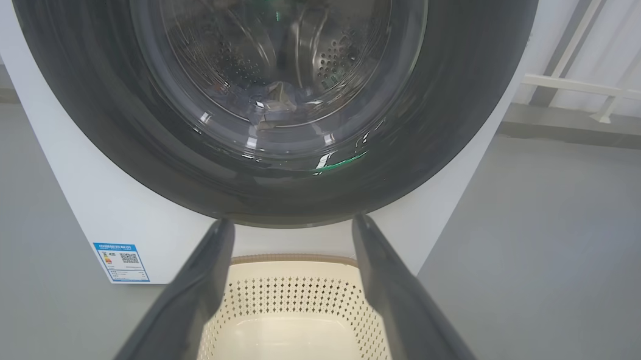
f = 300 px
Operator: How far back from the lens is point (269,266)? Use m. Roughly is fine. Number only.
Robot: 0.46
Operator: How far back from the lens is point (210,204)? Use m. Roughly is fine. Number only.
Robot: 0.36
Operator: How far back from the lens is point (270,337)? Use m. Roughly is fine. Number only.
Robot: 0.50
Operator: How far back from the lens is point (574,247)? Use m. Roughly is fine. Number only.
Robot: 0.76
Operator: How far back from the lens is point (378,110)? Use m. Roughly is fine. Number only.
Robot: 0.35
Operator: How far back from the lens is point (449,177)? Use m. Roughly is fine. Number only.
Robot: 0.43
